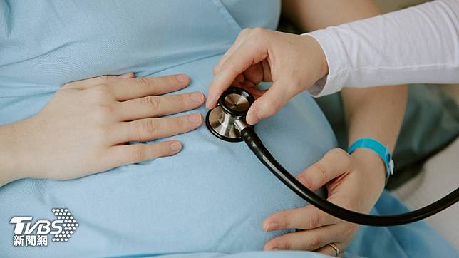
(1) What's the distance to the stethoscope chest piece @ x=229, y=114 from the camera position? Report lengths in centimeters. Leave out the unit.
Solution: 67.8
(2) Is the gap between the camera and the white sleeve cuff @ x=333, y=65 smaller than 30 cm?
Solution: no
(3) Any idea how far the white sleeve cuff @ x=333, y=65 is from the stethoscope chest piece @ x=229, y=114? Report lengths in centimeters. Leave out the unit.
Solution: 10.6
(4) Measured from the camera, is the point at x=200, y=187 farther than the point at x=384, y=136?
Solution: no
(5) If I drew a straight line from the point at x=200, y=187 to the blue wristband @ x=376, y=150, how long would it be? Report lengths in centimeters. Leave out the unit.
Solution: 20.7
